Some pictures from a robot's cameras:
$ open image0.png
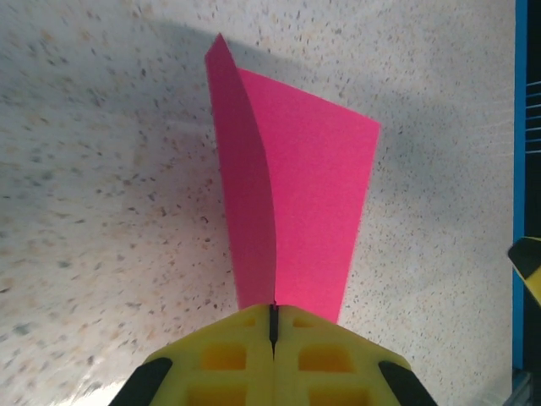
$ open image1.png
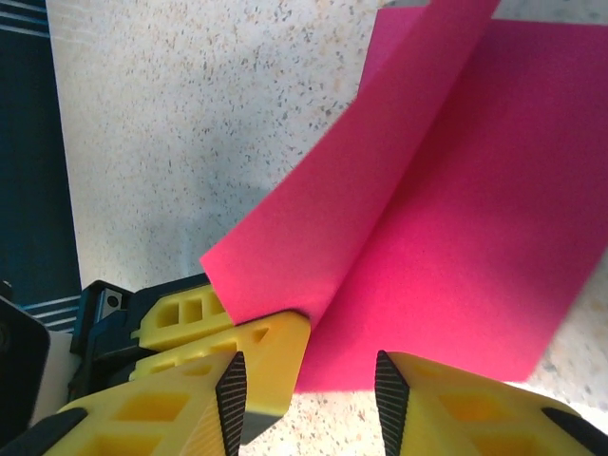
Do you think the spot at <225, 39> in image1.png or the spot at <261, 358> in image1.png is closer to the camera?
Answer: the spot at <261, 358> in image1.png
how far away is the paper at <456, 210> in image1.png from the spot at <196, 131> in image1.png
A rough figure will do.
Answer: 186 millimeters
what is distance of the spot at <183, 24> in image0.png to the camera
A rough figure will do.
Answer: 159 millimeters
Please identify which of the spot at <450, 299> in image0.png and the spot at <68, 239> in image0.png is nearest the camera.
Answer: the spot at <68, 239> in image0.png
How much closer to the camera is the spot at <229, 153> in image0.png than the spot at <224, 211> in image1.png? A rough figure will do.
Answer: 79 millimeters
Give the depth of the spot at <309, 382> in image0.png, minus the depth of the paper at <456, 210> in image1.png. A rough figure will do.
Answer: -60 millimeters
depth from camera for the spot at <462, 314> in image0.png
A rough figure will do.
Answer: 373 millimeters
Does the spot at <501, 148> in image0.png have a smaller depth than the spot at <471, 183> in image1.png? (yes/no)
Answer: no
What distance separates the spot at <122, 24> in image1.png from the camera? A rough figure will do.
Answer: 326 millimeters
